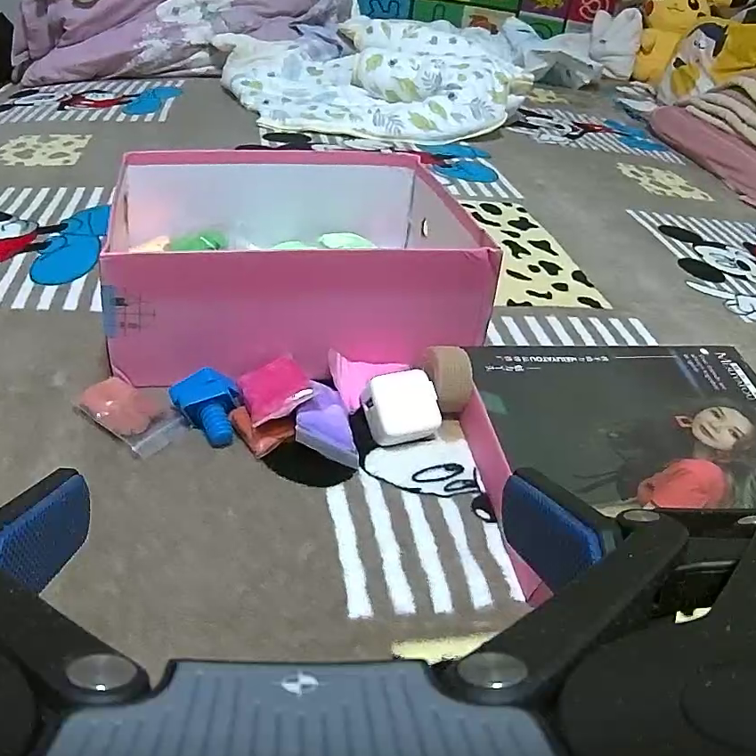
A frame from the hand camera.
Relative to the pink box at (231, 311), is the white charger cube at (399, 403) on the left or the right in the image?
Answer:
right
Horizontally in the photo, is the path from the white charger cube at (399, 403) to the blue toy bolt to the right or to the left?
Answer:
left
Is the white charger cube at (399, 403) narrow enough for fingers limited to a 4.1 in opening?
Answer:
Yep.
